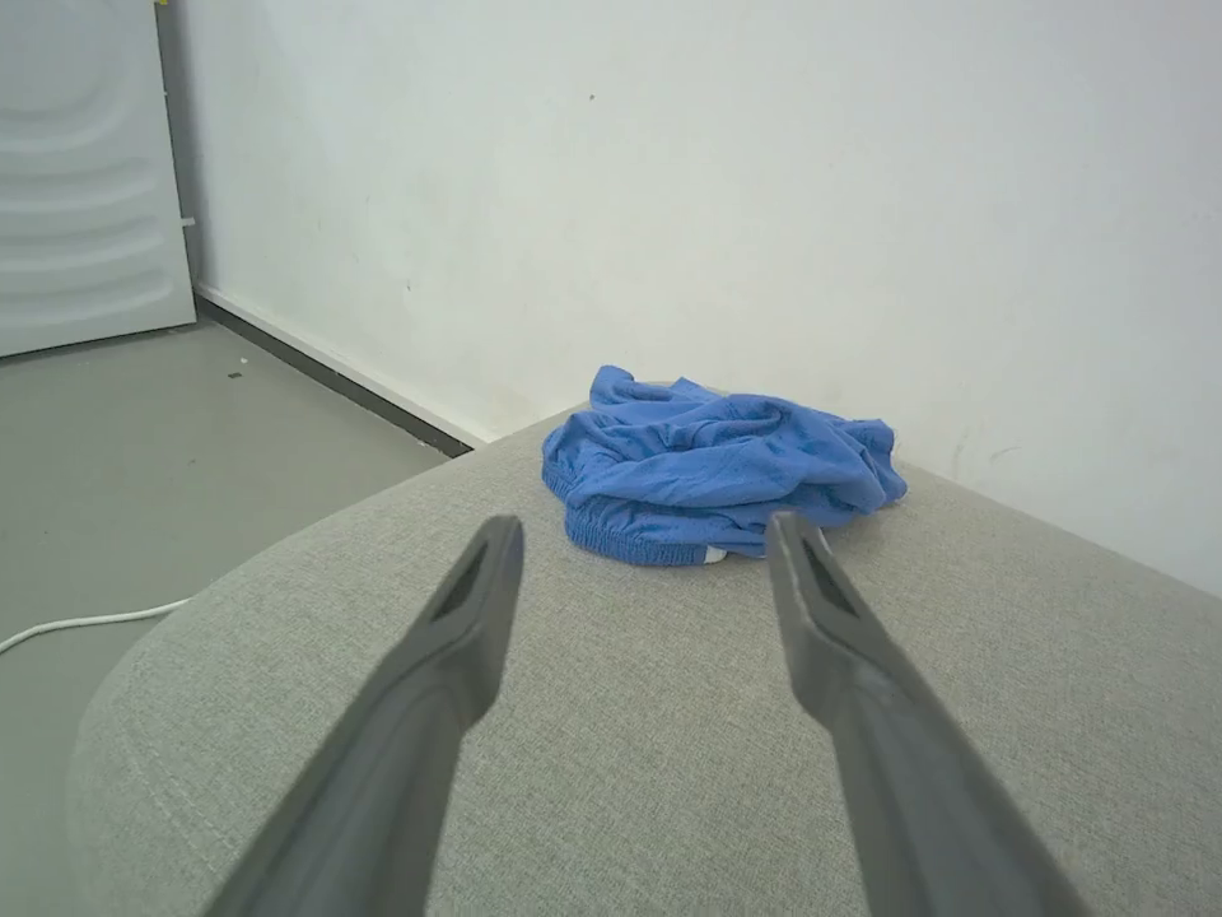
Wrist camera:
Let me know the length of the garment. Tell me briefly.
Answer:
around 19.7cm
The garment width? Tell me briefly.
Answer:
Close to 9.6cm.
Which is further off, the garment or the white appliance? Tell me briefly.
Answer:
the white appliance
